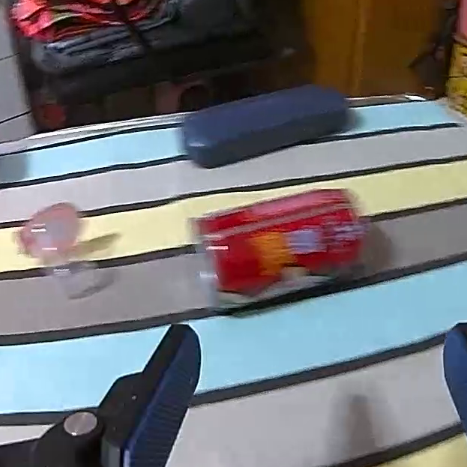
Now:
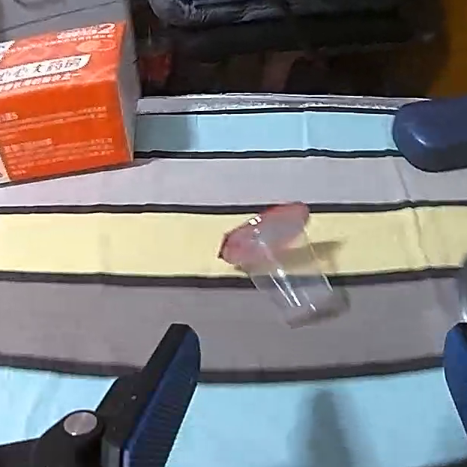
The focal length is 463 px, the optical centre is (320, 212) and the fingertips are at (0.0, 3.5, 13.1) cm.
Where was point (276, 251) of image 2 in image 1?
[66, 246]
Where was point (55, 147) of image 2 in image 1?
out of view
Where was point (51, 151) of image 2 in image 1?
out of view
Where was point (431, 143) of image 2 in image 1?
[202, 144]
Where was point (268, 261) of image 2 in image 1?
[59, 254]
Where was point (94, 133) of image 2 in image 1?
out of view
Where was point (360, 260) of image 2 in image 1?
[132, 246]
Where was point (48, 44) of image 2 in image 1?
out of view
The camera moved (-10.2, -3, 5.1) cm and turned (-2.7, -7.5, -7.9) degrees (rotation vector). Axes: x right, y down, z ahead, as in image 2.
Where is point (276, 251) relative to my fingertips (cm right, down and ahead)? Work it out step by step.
Same point in image 1: (66, 246)
Lens distortion: too large to triangulate
Estimated depth ≈ 20.7 cm
Right of the camera = (x − centre x) × depth ÷ focal length = (276 − 320) × 20.7 ÷ 463 = -2.0 cm
Down from the camera = (y − centre y) × depth ÷ focal length = (251 − 212) × 20.7 ÷ 463 = 1.7 cm
Offset = (right, down, depth) − fingertips = (-2.0, 1.7, 20.7) − (0.0, 3.5, 13.1) = (-2.0, -1.8, 7.6) cm
Between the fingers? no
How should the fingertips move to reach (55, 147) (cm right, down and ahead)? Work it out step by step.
Same point in image 1: out of view, so can't triangulate
Estimated depth ≈ 24.2 cm
Right of the camera ≈ -15.8 cm
Down from the camera ≈ -3.9 cm
Offset = (right, down, depth) − fingertips = (-15.8, -3.9, 24.2) − (0.0, 3.5, 13.1) = (-15.8, -7.4, 11.1) cm
Between the fingers? no
